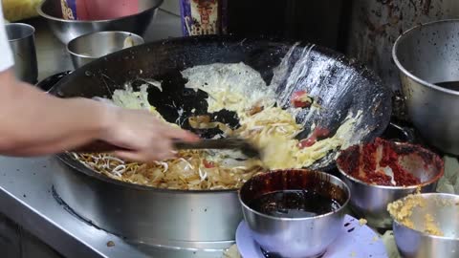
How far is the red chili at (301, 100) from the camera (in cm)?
172.7
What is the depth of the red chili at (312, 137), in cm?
160.8
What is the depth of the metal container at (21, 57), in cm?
194.5
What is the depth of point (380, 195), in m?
1.249
